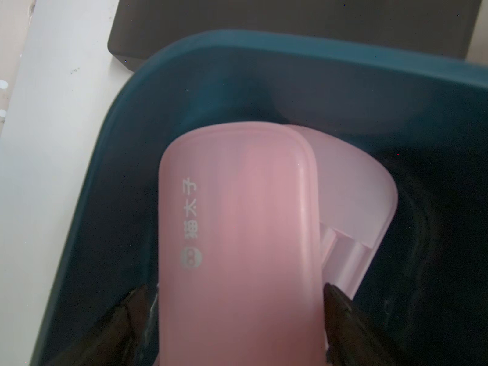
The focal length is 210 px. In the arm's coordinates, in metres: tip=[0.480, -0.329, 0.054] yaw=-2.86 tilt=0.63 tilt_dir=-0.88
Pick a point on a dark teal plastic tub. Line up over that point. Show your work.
Dark teal plastic tub: at (437, 268)
Spot straight below the gripper: (249, 271)
Gap right in the image ≈ 0.092 m
Gap up in the image ≈ 0.011 m
Image right, in the arm's axes = (cos(yaw), sin(yaw)) = (cos(-2.86), sin(-2.86)) = (-0.961, -0.278)
Image up, in the arm's axes = (-sin(yaw), cos(yaw)) = (0.278, -0.961)
Move = gap right × image right + gap up × image up = 0.092 × (-0.961, -0.278) + 0.011 × (0.278, -0.961) = (-0.085, -0.036) m
Target = tip + move = (0.480, -0.329) + (-0.085, -0.036) = (0.395, -0.365) m
Length of the move = √((-0.085)² + (-0.036)²) = 0.092 m
Lined up to begin with (within 0.02 m)? 0.092 ≥ 0.02, so no
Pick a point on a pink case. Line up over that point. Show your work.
Pink case: at (346, 196)
Spot straight below the gripper: (249, 271)
Gap right in the image ≈ 0.051 m
Gap up in the image ≈ 0.043 m
Image right, in the arm's axes = (cos(yaw), sin(yaw)) = (cos(-2.86), sin(-2.86)) = (-0.961, -0.278)
Image up, in the arm's axes = (-sin(yaw), cos(yaw)) = (0.278, -0.961)
Move = gap right × image right + gap up × image up = 0.051 × (-0.961, -0.278) + 0.043 × (0.278, -0.961) = (-0.037, -0.056) m
Target = tip + move = (0.480, -0.329) + (-0.037, -0.056) = (0.443, -0.385) m
Length of the move = √((-0.037)² + (-0.056)²) = 0.067 m
Lined up to begin with (within 0.02 m)? 0.067 ≥ 0.02, so no
